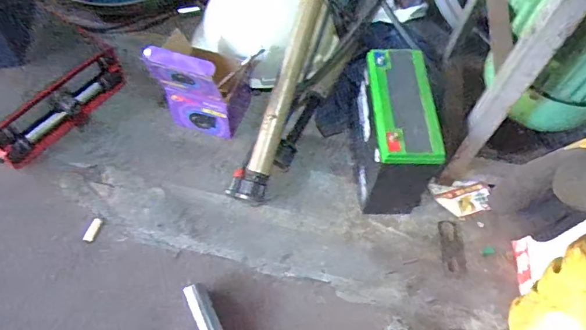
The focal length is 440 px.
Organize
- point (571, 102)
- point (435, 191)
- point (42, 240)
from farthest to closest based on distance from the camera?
1. point (435, 191)
2. point (42, 240)
3. point (571, 102)

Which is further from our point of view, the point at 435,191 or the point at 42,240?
the point at 435,191

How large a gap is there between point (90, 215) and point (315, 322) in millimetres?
360

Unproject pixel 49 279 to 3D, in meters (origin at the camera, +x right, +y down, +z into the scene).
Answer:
(-0.336, 0.157, 0.604)

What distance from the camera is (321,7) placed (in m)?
0.717

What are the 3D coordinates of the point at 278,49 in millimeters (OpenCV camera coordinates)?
(-23, -188, 710)

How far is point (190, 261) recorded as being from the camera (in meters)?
0.614

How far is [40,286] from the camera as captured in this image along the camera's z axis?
1.964 feet

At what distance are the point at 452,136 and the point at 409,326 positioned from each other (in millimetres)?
294

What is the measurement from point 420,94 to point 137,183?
0.435 meters

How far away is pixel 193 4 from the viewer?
871 millimetres

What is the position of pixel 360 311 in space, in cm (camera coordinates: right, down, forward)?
(9.1, 19.8, 59.2)

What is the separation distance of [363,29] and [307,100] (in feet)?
0.569

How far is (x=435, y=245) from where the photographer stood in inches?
25.63

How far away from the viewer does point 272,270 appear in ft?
2.010

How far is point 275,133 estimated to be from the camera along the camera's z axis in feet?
2.173

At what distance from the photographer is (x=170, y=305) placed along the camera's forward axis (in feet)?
1.911

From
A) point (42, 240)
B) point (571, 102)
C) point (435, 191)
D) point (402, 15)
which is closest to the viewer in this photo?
point (571, 102)

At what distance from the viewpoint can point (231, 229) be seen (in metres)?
0.645

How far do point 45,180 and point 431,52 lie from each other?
0.681m

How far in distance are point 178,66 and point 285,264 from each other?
305 mm

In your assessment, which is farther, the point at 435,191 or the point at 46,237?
the point at 435,191

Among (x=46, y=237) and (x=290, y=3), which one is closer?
(x=46, y=237)
